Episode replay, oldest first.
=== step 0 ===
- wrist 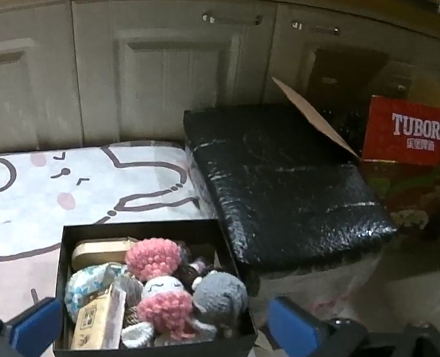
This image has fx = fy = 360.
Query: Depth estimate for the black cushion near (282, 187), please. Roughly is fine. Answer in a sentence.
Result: Looking through the camera, the black cushion near (282, 187) is about 20 inches away.
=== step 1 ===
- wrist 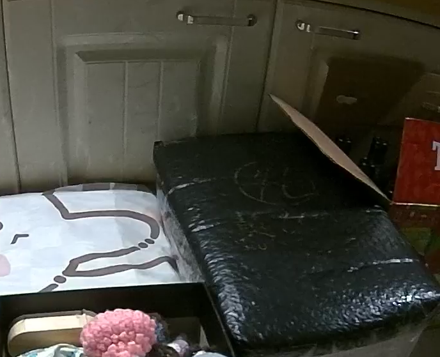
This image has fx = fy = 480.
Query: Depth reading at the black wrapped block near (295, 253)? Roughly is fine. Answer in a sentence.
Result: The camera's distance to the black wrapped block near (295, 253) comes out to 19 inches.
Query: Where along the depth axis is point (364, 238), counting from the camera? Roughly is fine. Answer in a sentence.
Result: Point (364, 238) sits 20 inches from the camera.
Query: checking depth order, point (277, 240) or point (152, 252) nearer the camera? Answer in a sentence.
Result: Comparing point (277, 240) with point (152, 252), the nearer to the camera is point (277, 240).
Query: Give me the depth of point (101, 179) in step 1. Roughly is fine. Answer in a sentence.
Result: In camera coordinates, point (101, 179) in step 1 has a depth of 27 inches.
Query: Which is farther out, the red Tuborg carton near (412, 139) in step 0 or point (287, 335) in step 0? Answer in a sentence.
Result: When the red Tuborg carton near (412, 139) in step 0 and point (287, 335) in step 0 are compared by camera distance, the farther is the red Tuborg carton near (412, 139) in step 0.
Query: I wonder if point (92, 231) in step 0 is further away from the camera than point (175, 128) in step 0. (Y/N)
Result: N
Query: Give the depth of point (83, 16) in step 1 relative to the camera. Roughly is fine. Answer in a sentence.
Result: The distance from the camera to point (83, 16) in step 1 is 22 inches.
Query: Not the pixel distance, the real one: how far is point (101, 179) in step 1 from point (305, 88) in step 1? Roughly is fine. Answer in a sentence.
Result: The distance from point (101, 179) in step 1 to point (305, 88) in step 1 is 13 inches.
